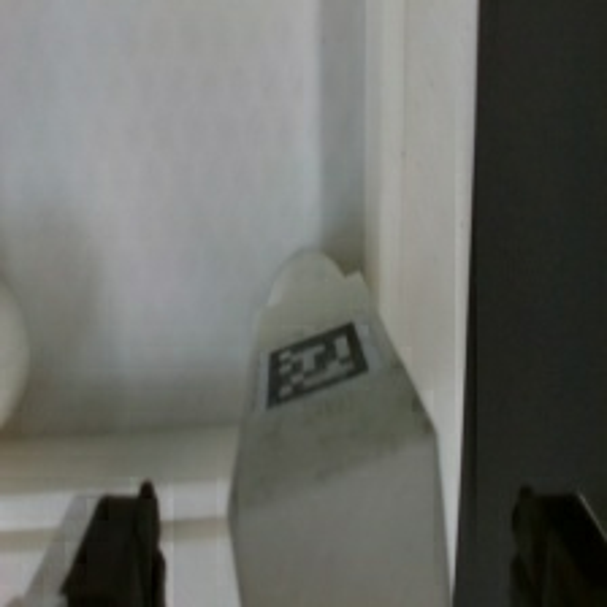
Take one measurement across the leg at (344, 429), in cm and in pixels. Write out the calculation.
Physical span: about 3.4 cm
Edges: (242, 429), (432, 429)
Span in the image = 432 - 242 = 190 px
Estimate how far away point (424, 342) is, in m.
0.130
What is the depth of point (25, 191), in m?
0.142
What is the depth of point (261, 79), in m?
0.142
